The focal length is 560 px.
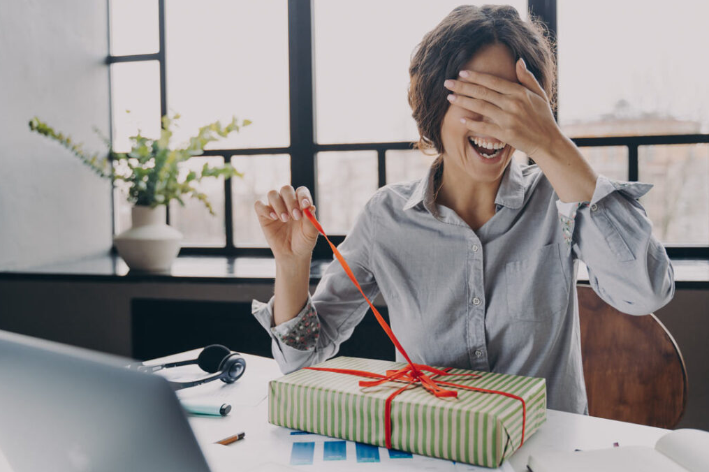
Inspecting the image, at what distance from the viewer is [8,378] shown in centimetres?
31

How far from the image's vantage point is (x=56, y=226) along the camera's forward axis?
9.06ft

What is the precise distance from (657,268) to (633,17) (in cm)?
184

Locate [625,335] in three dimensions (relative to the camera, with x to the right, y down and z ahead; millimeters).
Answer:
(589, 216, 1225)

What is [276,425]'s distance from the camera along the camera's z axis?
85 cm

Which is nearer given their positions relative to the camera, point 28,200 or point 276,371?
point 276,371

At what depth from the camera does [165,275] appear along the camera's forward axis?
234cm

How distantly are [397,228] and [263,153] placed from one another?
1752mm

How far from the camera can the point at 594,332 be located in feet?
4.20

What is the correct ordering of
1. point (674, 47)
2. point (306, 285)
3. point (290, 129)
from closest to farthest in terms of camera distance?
1. point (306, 285)
2. point (674, 47)
3. point (290, 129)

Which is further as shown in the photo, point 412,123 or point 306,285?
point 412,123

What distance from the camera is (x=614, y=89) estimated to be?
241 cm

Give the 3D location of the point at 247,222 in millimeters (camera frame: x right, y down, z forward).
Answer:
(-550, -70, 2900)

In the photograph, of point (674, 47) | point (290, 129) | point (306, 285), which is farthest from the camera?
point (290, 129)

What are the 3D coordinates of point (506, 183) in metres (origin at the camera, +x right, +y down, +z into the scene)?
(0.32, -0.11, 1.17)

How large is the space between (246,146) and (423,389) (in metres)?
2.29

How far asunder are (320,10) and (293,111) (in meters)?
0.51

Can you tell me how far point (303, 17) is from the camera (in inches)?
107

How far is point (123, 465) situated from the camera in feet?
0.90

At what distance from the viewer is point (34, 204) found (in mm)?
2663

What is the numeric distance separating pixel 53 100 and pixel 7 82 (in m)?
0.22

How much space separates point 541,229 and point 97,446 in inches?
39.3

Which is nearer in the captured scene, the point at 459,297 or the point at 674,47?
the point at 459,297
